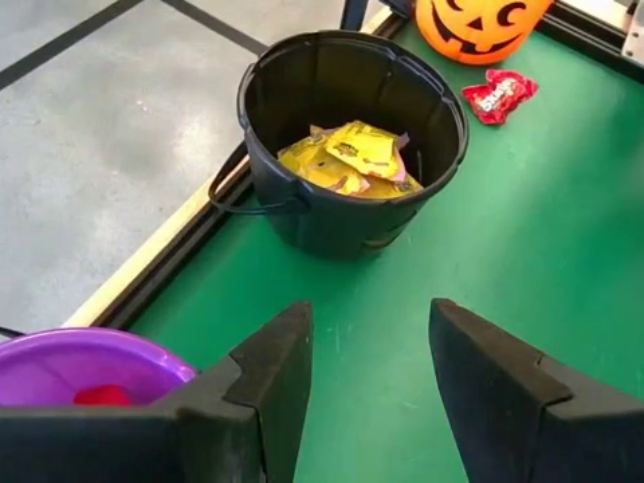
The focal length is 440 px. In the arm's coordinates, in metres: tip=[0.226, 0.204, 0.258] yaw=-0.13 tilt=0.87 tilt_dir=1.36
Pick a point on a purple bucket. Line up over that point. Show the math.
Purple bucket: pixel (26, 383)
Where the gripper would land: (316, 438)
Error right in the image ~ -0.165 m
Error up in the image ~ 0.013 m
Image right, in the arm's axes = (cos(yaw), sin(yaw)) = (cos(-0.13), sin(-0.13)) = (0.992, -0.130)
Image up, in the arm's axes = (-sin(yaw), cos(yaw)) = (0.130, 0.992)
Move = error right * image right + error up * image up = -0.165 * (0.992, -0.130) + 0.013 * (0.130, 0.992) = (-0.162, 0.034) m
Target = tip + move = (0.226, 0.204) + (-0.162, 0.034) = (0.064, 0.238) m
Length of the move = sqrt((-0.162)**2 + 0.034**2) = 0.166 m
Lined up to begin with (within 0.02 m)? 0.166 >= 0.02, so no
